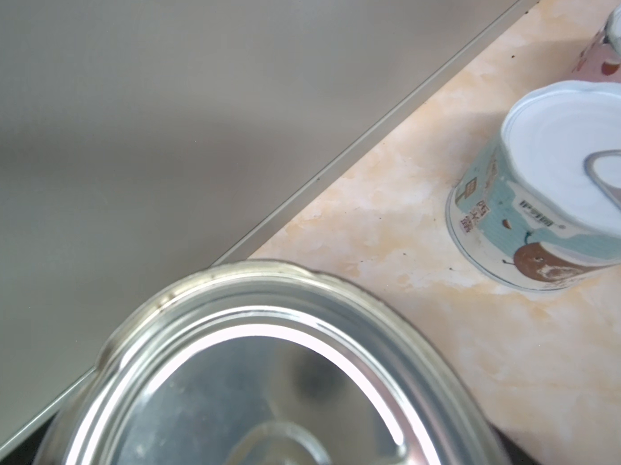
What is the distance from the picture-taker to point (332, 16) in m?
0.109

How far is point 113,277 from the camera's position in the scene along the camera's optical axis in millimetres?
111

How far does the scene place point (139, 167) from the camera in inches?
3.43

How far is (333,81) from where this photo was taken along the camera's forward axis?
13.6cm

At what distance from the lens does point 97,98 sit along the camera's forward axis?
6.5cm

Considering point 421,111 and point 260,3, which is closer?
point 260,3

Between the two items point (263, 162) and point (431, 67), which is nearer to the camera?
point (263, 162)

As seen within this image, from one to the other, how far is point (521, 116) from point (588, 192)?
0.130 ft

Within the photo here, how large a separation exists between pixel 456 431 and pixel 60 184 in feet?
0.383

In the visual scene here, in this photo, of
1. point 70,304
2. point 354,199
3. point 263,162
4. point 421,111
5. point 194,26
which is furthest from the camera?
point 421,111

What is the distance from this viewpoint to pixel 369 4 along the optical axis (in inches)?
4.72

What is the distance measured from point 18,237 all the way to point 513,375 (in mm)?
208

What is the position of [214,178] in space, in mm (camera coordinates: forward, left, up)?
(118, 40, 21)

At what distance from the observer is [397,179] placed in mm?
208

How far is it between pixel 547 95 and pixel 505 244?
6.6cm

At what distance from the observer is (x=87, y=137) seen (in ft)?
0.226

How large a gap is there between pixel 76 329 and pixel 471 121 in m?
0.262

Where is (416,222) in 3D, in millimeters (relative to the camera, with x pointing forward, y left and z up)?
(196, -63, 7)

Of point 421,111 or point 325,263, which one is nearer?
point 325,263

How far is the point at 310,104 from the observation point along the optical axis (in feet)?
0.441

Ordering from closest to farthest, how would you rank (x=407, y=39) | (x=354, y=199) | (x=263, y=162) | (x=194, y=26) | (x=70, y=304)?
(x=194, y=26) < (x=70, y=304) < (x=263, y=162) < (x=407, y=39) < (x=354, y=199)

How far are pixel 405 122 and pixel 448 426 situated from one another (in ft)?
0.631

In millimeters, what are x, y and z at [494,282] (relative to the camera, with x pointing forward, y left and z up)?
(183, -97, -25)
